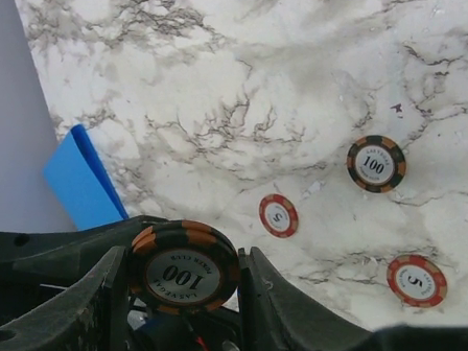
Q1. Is it the stray poker chip at (417, 280) or the marble that's farther from the camera? Reply in plain English.
A1. The marble is farther.

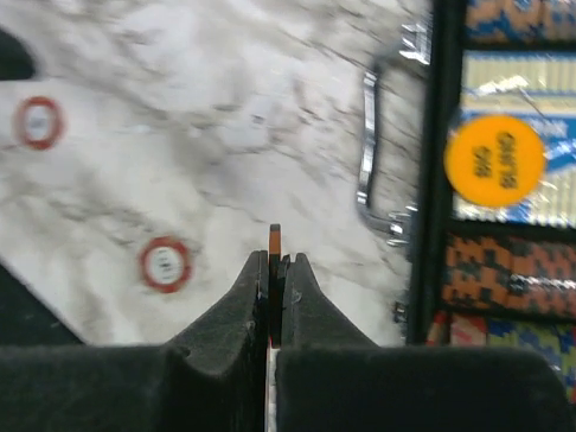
Q2. Is it the orange-yellow disc or the red poker chip at (165, 258) that's farther from the camera? Reply in plain English.
A2. The red poker chip is farther.

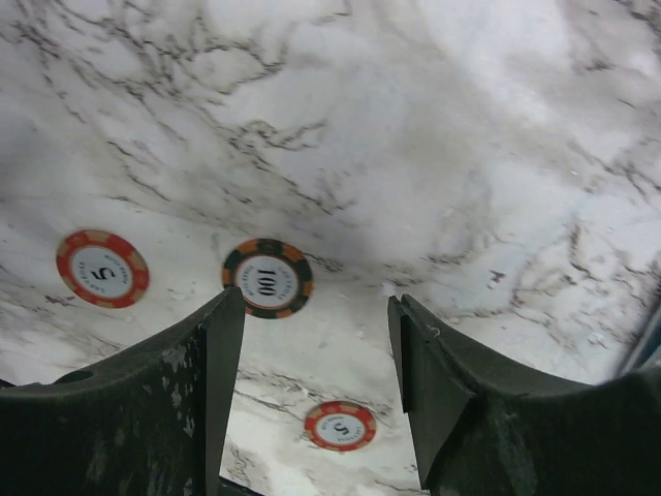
Q3. Is it the stray poker chip at (101, 268) or the marble that's farther from the camera? Reply in plain English.
A3. The stray poker chip is farther.

